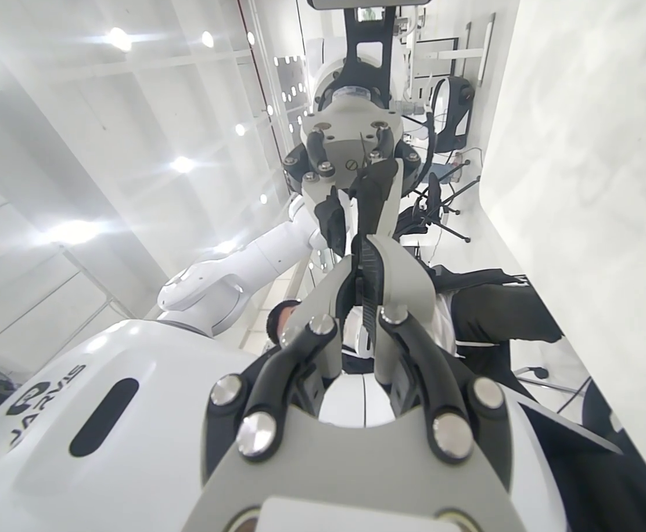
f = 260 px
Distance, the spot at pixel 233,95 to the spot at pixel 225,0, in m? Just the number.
1.71
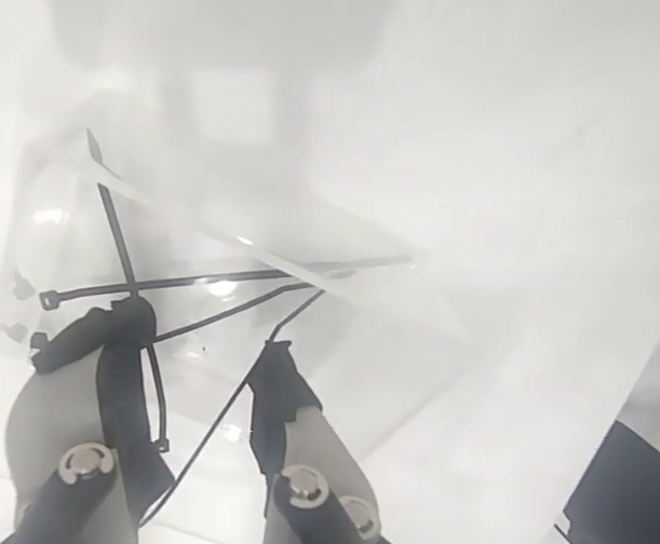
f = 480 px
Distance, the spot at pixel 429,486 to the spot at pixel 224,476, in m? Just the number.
0.08
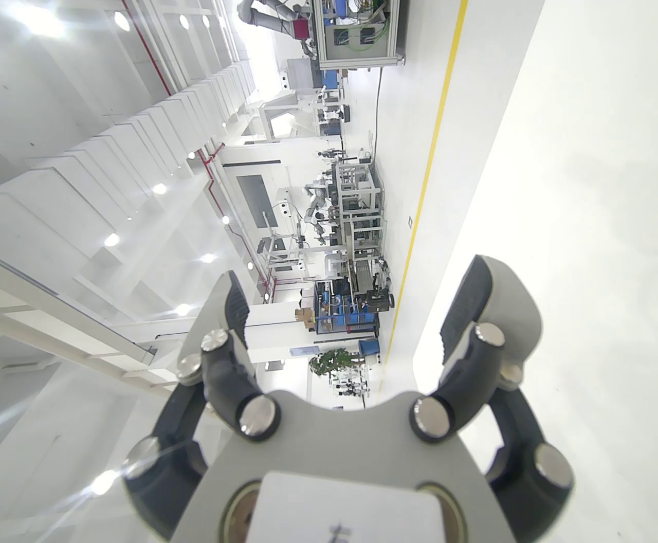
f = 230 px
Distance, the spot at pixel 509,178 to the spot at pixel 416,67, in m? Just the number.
2.63
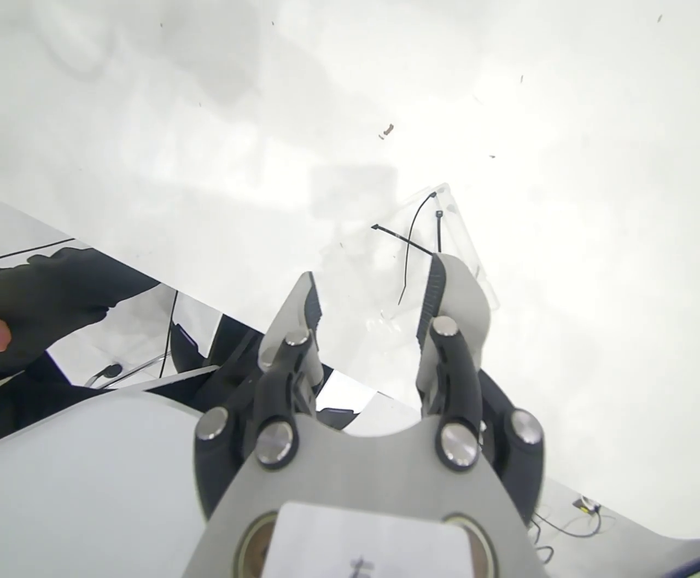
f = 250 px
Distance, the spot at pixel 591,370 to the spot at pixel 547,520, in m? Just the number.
1.71
